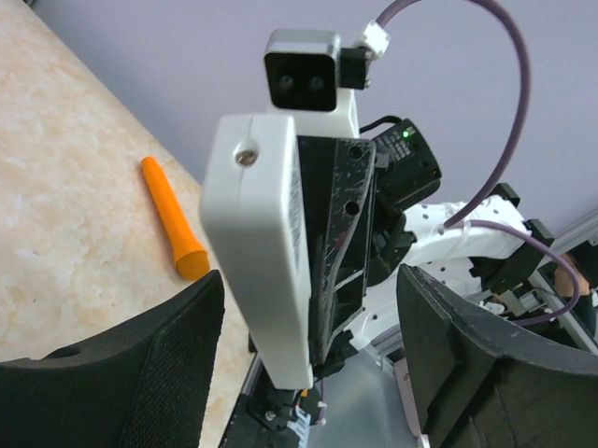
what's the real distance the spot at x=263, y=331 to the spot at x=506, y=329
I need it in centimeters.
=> 7.9 cm
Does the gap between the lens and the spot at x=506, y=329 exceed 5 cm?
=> Yes
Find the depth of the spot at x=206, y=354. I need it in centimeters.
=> 11.9 cm
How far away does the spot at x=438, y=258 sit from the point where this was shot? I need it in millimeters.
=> 430 mm
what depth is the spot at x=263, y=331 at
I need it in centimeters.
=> 14.0 cm
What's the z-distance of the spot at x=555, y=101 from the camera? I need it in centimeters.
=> 69.6 cm
